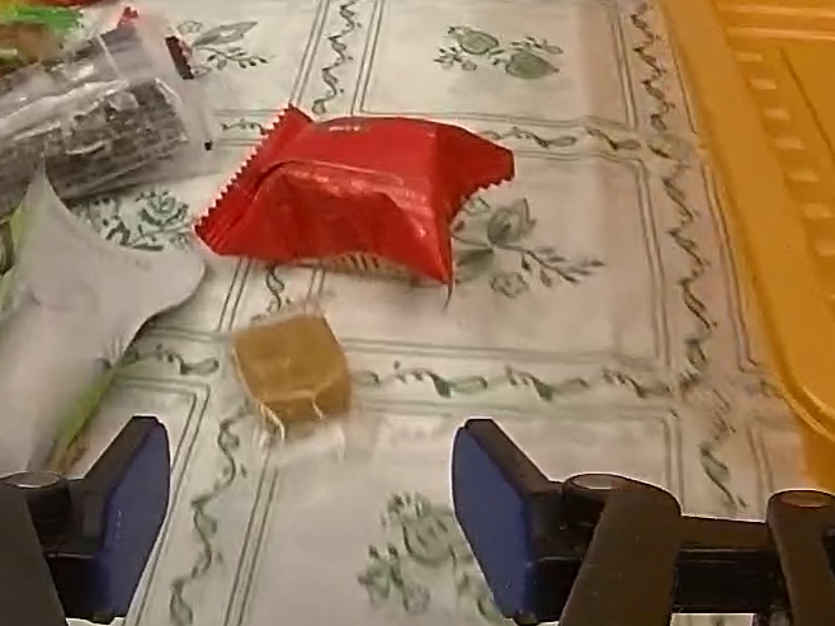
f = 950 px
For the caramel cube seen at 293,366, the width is 2cm.
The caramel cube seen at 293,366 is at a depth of 19cm.
